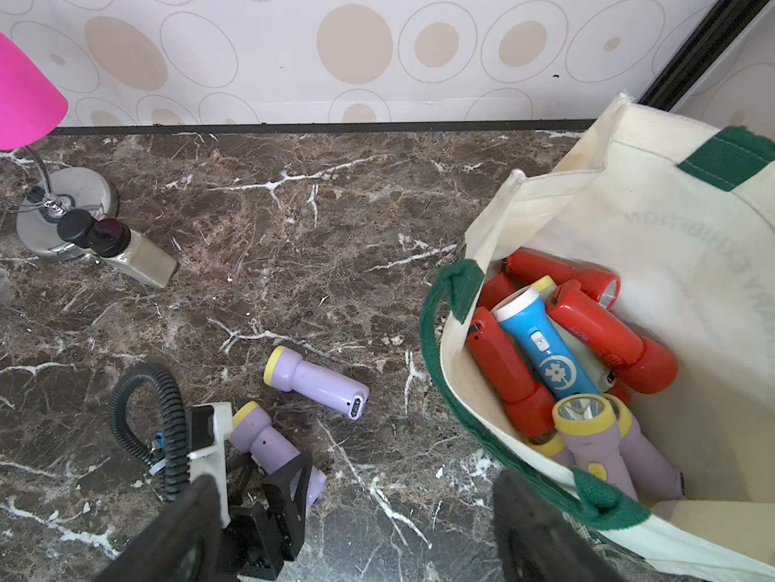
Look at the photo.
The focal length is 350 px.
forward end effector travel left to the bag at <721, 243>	200 mm.
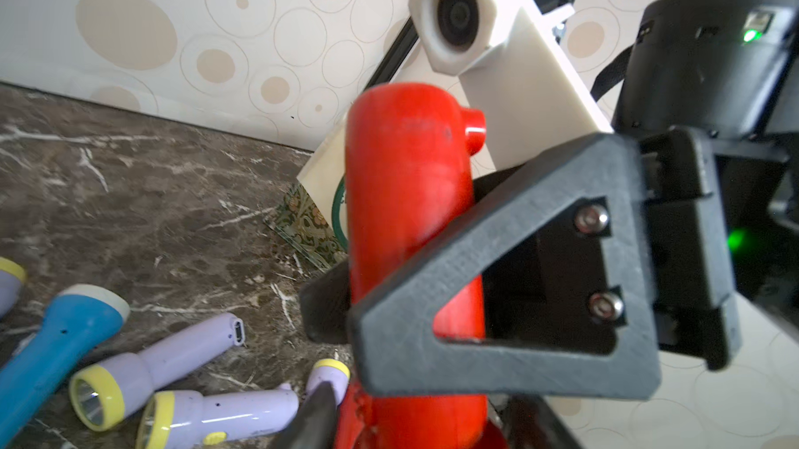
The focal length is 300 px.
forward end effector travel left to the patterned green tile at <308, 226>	373 mm.
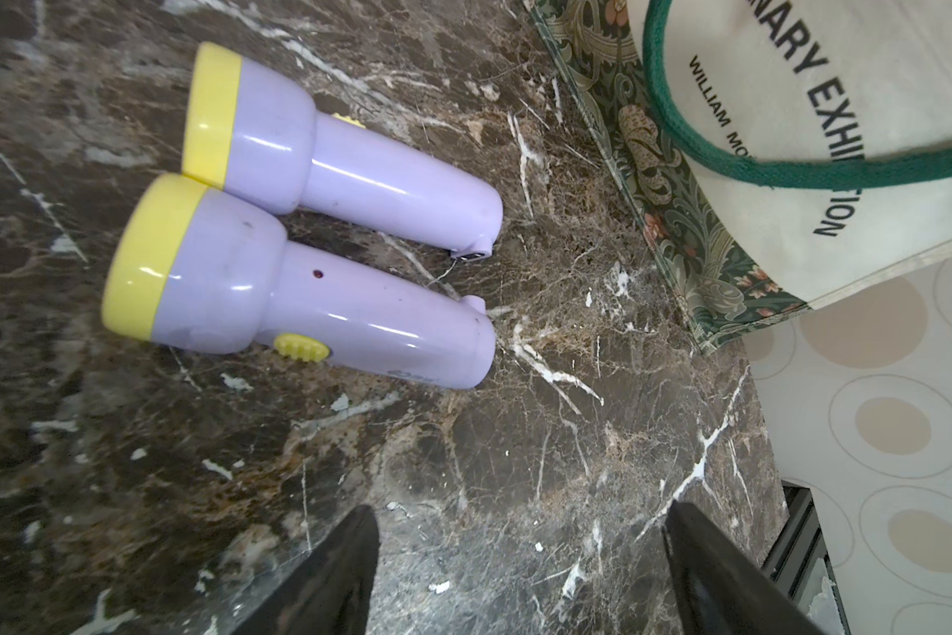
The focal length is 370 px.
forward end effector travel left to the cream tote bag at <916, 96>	123 mm.
